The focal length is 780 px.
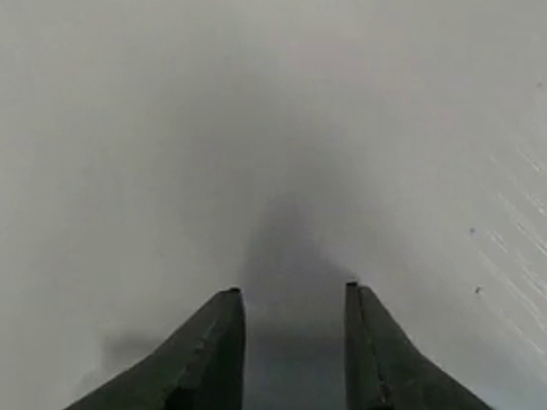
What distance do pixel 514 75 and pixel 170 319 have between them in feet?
0.273

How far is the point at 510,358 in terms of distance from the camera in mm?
143

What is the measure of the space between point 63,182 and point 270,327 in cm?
5.3

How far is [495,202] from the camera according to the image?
0.464ft

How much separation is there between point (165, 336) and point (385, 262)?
0.160 feet

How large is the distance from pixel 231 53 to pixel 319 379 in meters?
0.067

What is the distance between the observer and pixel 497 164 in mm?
141

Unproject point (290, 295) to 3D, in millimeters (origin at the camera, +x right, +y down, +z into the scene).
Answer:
(3, 18, 154)

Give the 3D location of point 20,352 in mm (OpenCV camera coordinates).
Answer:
(-55, 32, 171)

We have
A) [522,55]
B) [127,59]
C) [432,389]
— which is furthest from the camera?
[127,59]

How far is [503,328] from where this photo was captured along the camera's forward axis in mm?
143

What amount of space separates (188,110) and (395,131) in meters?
0.041

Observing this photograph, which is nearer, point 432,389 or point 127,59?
point 432,389

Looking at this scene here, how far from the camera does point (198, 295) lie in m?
0.159

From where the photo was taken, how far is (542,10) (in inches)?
5.35

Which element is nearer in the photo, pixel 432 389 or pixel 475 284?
pixel 432 389

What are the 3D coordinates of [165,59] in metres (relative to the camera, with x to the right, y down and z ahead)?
(-0.021, -0.029, 0.156)

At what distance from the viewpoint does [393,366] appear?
0.101 meters

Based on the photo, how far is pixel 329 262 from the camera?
0.495ft

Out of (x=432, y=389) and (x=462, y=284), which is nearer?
(x=432, y=389)

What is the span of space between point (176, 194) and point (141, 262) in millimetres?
16

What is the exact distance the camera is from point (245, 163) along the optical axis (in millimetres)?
153

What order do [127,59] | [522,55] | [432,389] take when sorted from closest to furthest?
[432,389], [522,55], [127,59]
